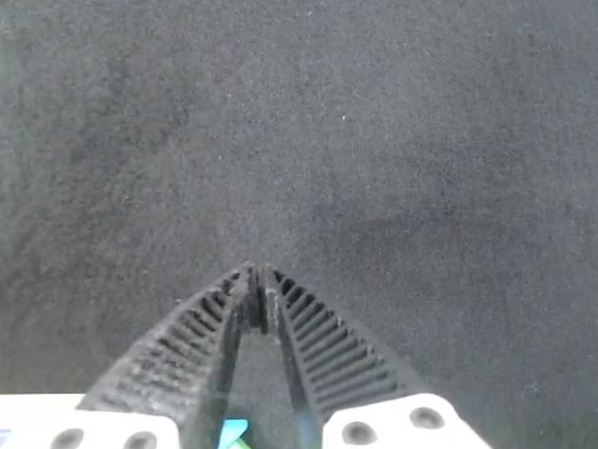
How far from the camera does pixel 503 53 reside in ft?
0.624

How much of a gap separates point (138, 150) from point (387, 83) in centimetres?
10.7

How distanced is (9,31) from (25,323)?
11.9 cm

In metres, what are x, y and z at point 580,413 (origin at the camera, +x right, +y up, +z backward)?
(0.112, -0.075, -0.177)

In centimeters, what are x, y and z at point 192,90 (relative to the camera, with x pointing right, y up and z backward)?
(-4.4, 5.5, -18.1)

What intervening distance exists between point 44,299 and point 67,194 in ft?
0.136

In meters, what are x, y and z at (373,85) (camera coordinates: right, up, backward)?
(0.032, 0.059, -0.186)

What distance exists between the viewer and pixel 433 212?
7.15 inches

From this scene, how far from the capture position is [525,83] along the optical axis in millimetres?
189

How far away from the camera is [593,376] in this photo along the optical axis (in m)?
0.179

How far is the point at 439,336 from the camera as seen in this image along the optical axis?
6.96 inches

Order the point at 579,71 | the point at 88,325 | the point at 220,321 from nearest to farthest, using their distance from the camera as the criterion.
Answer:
the point at 220,321
the point at 88,325
the point at 579,71

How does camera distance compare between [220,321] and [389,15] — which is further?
[389,15]

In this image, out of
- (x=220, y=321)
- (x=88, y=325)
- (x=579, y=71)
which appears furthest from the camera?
(x=579, y=71)

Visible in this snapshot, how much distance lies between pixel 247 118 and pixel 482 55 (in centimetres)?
10.4

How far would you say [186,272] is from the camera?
0.173 m

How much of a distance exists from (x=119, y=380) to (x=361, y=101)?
14.2 centimetres

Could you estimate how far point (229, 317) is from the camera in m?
0.109

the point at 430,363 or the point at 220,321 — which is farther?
the point at 430,363

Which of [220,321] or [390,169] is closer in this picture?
[220,321]

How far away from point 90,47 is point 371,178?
0.419 feet

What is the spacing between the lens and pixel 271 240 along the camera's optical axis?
6.95 inches

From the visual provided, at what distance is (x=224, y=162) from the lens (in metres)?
0.179
